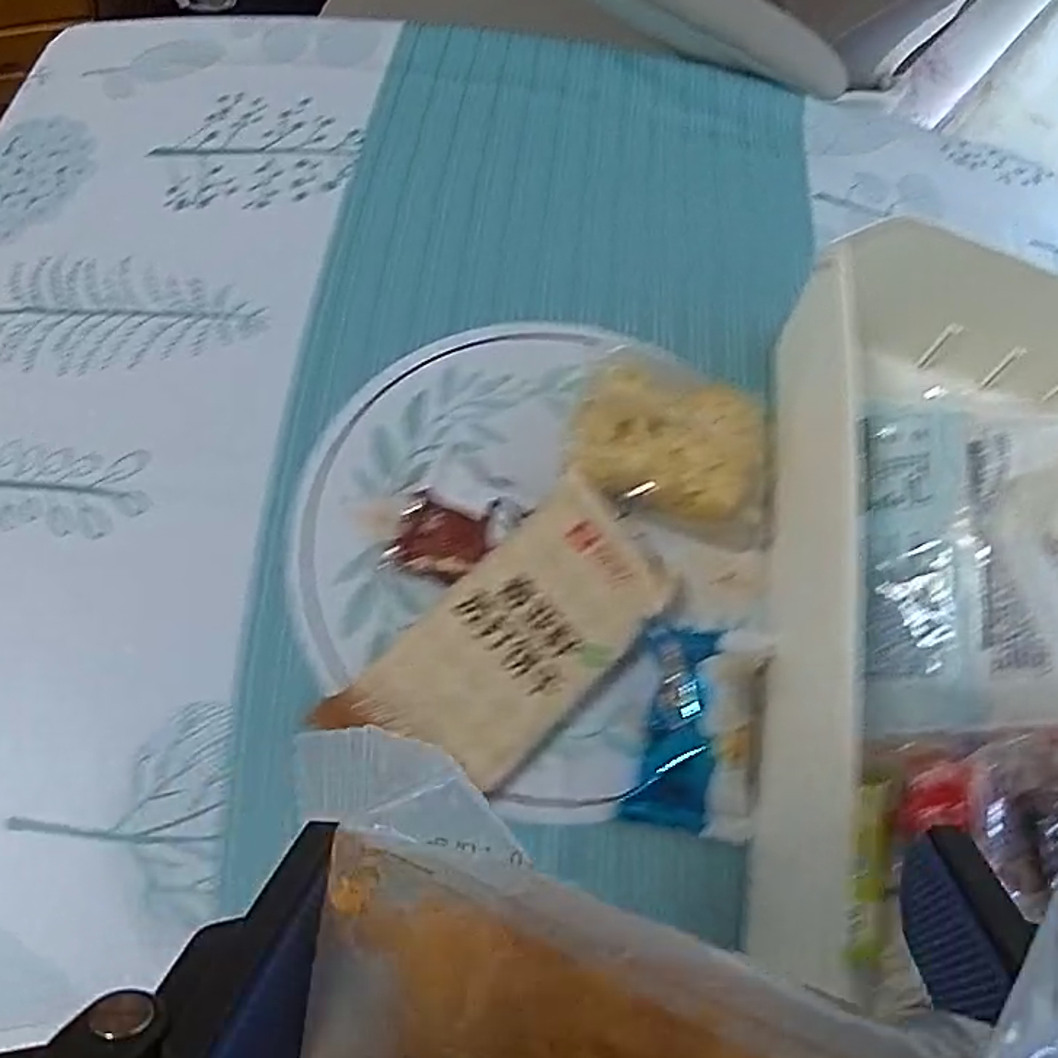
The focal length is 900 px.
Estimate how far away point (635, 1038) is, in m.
0.076
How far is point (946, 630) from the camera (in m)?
0.312
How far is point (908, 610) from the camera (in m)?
0.319
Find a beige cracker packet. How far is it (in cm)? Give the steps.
Location: (552, 610)
Edge pixels: (445, 598), (559, 721)
Span in the image = sqrt((559 - 445)^2 + (721 - 598)^2) = 168 px
Actual span ≈ 5.8 cm
Distance from the camera = focal length * actual span / span in the image = 900 * 5.8 / 168 = 31.1 cm
